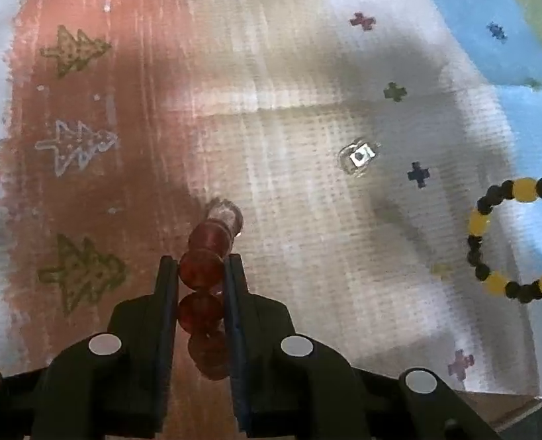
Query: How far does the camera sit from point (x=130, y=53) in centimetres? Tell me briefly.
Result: I'd say 21.1 cm.
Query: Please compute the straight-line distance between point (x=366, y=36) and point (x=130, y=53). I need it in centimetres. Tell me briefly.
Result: Approximately 15.4 cm.
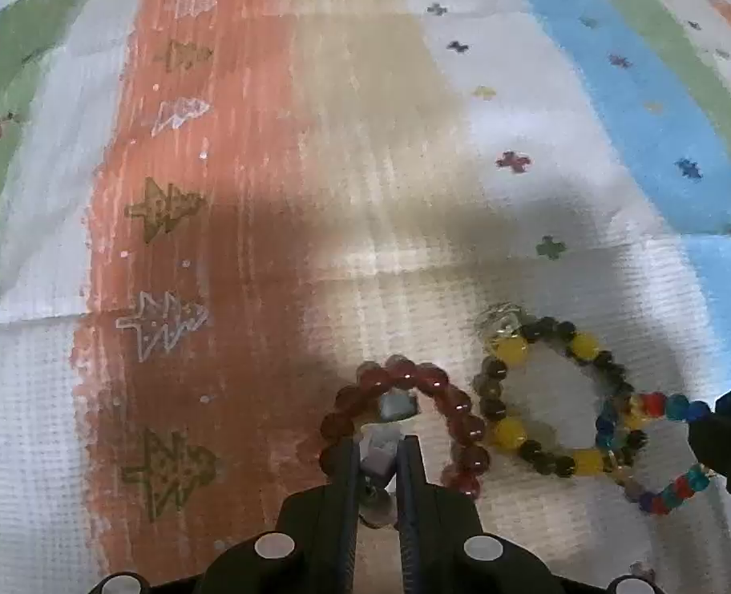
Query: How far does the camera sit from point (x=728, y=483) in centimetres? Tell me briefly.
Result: I'd say 10.5 cm.
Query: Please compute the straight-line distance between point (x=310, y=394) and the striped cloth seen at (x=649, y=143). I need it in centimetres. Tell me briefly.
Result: Approximately 27.6 cm.
